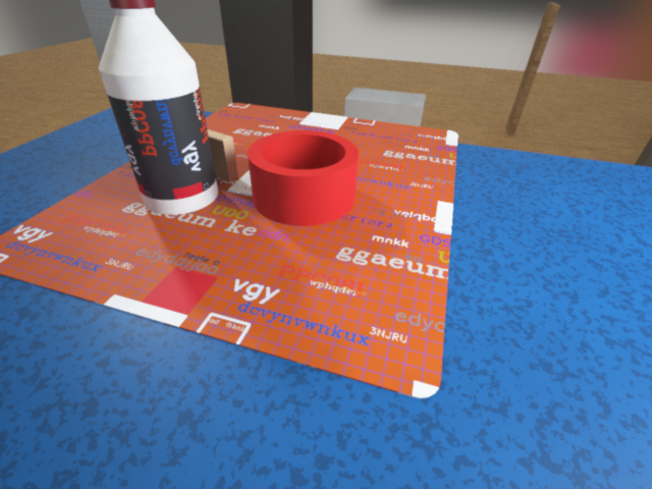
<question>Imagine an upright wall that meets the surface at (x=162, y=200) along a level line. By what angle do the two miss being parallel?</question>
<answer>roughly 1 deg</answer>
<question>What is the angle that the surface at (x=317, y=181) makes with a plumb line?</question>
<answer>roughly 1 deg</answer>
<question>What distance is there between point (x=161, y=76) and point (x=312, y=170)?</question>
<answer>roughly 0.127 meters</answer>
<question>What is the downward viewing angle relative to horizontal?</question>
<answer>roughly 38 deg</answer>
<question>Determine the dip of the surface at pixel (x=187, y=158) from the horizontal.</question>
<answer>roughly 90 deg</answer>
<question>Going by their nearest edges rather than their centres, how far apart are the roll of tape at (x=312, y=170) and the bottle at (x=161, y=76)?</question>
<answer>roughly 0.035 meters</answer>
